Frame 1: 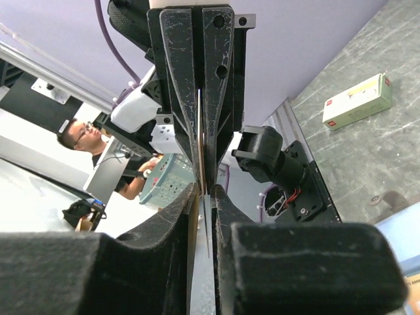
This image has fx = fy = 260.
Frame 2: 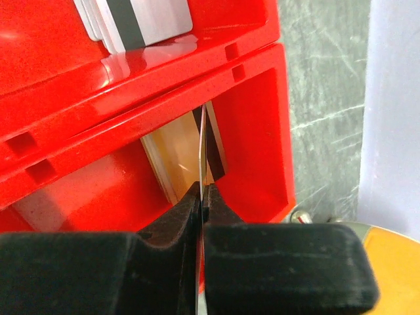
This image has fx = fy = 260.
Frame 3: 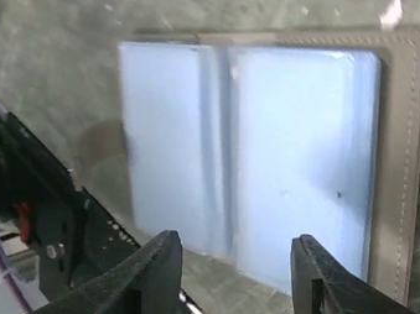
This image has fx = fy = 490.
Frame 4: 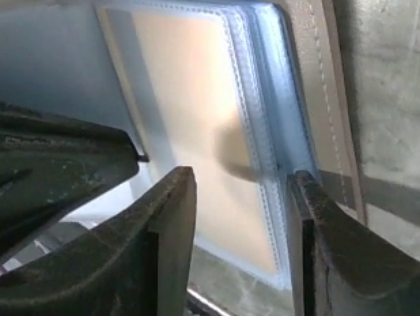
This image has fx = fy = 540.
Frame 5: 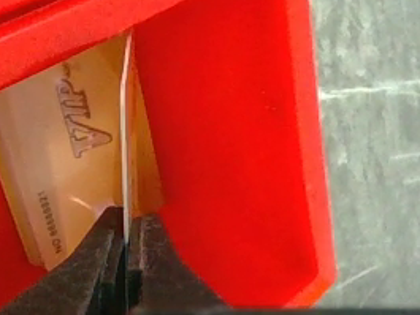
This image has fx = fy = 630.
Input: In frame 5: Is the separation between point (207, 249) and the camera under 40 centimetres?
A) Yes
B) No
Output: A
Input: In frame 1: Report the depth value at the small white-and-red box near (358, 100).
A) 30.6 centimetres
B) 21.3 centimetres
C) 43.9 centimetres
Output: C
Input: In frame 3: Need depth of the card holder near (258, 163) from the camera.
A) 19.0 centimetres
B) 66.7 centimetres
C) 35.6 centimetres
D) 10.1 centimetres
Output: A
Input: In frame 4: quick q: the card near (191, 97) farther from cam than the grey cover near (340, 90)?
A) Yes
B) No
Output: A
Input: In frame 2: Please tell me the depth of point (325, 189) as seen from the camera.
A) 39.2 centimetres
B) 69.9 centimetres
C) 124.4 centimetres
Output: A
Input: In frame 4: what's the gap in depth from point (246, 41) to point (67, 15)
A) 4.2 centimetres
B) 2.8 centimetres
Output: A
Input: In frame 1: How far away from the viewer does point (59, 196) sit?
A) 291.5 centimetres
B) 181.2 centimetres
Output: A
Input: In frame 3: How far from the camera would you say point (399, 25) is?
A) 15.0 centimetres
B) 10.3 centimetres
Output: A
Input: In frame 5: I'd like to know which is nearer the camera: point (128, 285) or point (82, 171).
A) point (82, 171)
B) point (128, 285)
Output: B
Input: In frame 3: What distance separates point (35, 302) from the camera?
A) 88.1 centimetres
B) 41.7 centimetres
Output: B
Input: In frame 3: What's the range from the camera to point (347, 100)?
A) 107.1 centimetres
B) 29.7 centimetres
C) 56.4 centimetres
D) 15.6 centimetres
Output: D
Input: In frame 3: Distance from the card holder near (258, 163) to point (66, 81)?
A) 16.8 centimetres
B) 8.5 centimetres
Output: A
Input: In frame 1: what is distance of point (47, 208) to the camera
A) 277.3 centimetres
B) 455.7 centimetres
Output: A
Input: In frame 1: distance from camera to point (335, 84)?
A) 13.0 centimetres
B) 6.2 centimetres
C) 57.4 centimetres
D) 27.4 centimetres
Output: C
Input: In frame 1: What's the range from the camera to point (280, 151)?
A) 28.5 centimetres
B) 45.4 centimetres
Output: B
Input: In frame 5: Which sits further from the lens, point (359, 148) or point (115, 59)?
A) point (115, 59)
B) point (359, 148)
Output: B
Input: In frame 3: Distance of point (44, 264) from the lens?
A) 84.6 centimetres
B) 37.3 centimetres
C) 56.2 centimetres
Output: B
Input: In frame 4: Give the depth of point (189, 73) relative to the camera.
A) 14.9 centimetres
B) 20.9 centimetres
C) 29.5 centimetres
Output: A
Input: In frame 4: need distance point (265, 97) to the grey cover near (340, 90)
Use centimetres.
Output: 2.0 centimetres
